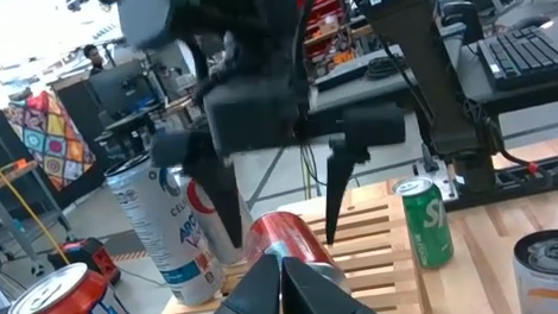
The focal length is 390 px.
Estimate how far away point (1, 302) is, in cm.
301.1
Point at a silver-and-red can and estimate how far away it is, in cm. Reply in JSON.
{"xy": [281, 237], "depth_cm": 31.0}
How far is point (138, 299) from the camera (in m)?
2.544
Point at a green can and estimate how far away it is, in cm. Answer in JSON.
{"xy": [416, 188], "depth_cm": 51.4}
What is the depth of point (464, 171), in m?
0.627
